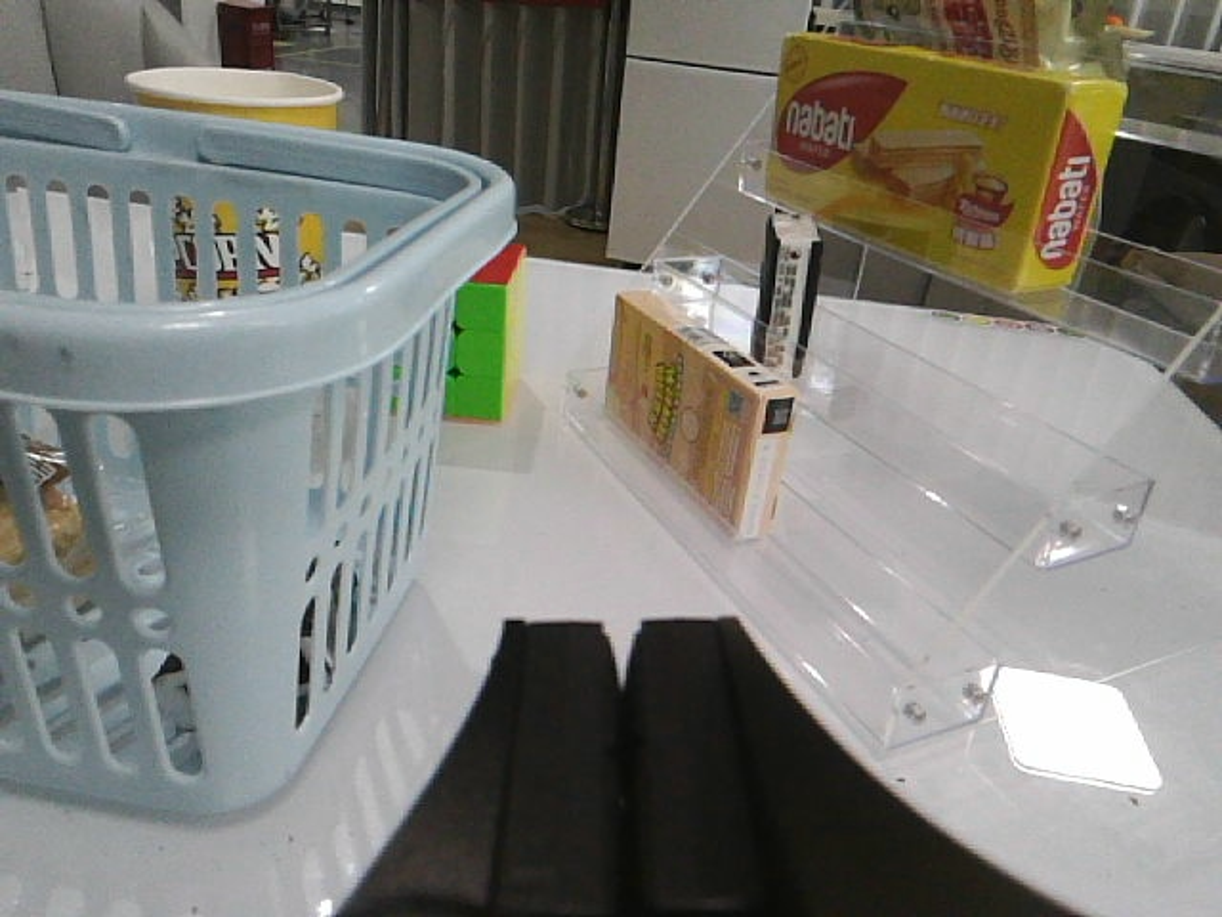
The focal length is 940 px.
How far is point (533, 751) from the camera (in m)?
0.087
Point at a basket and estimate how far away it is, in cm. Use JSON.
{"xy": [201, 587], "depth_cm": 24.7}
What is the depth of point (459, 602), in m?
0.422
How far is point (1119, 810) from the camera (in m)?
0.350
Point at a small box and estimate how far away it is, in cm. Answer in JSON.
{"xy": [707, 409], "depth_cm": 48.4}
